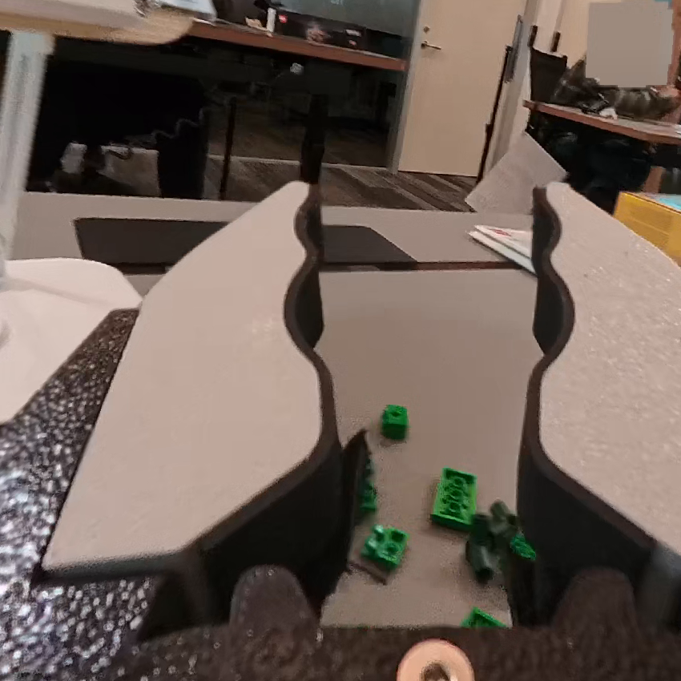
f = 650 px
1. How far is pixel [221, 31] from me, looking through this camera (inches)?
59.5in or so.
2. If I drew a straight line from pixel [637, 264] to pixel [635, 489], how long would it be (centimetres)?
Just about 4.2cm.
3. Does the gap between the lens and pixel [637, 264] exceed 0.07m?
yes
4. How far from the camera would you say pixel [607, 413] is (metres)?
Maybe 0.076m.
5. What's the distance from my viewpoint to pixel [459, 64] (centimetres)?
Maybe 430.1cm.
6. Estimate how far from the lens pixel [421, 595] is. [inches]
About 9.2in from the camera.
